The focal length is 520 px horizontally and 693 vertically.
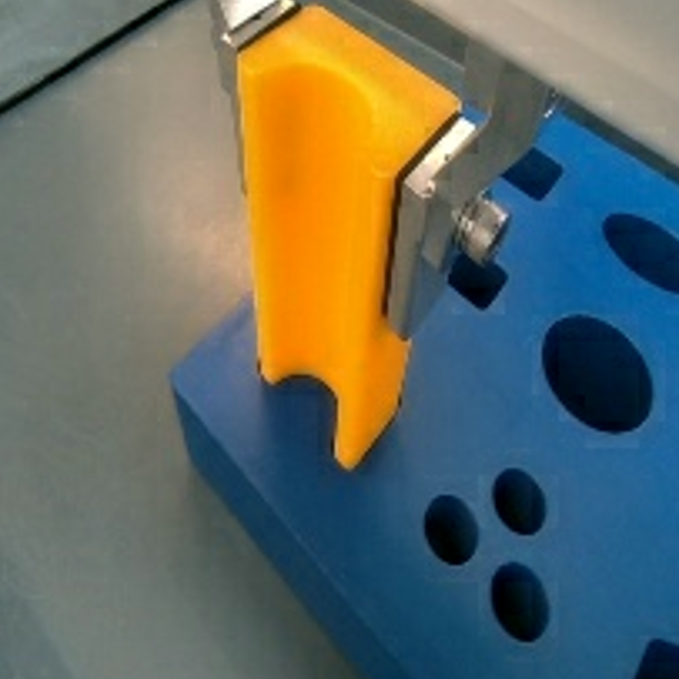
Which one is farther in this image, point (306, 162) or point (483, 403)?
point (483, 403)

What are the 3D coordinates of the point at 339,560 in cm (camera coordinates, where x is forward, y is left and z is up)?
(17.2, 0.0, -5.5)

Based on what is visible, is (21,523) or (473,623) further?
(21,523)

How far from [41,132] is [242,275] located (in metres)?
0.17

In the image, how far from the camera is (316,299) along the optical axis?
16.7cm

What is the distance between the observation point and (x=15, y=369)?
254mm

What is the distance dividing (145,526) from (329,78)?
167 millimetres

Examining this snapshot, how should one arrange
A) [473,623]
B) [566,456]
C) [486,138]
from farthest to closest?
[566,456]
[473,623]
[486,138]

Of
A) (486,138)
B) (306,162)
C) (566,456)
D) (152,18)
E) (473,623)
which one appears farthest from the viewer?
(152,18)

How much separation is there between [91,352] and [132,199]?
3.48 inches

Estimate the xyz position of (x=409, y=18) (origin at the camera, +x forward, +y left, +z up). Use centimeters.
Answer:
(41.0, -5.5, 18.8)

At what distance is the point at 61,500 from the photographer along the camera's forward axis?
0.22m

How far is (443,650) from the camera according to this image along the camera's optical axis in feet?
0.53

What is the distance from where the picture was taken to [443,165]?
0.347 feet

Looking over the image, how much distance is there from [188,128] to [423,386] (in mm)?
231

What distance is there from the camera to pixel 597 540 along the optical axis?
181 millimetres

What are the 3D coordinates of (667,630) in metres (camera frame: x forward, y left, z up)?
(0.169, -0.103, -0.069)

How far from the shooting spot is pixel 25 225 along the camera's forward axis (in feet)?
0.98

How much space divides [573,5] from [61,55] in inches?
15.72

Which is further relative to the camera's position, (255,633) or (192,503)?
(192,503)

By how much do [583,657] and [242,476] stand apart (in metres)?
0.12

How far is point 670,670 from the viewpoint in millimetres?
178

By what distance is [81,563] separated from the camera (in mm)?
212
